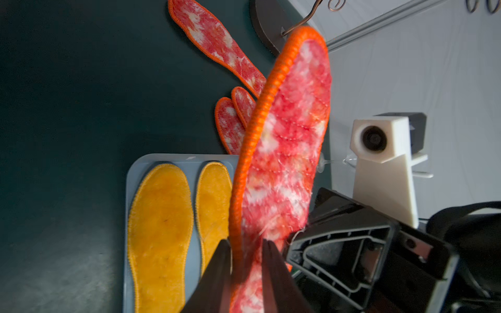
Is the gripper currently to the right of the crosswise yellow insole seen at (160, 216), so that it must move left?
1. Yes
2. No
1.
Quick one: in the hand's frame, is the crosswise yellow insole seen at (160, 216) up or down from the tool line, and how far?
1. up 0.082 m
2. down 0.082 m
2.
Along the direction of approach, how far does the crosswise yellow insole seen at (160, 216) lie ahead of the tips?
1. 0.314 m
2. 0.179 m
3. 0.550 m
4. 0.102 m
4.
